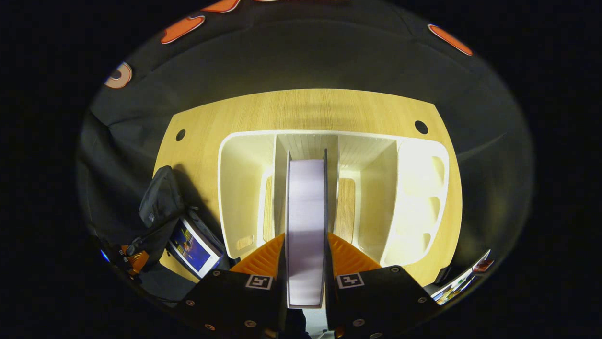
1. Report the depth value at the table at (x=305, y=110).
40.7 centimetres
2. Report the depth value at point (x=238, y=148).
22.8 centimetres
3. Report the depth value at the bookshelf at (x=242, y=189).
28.0 centimetres
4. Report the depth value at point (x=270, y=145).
23.2 centimetres
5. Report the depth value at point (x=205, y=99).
42.6 centimetres
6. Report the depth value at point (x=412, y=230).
16.5 centimetres
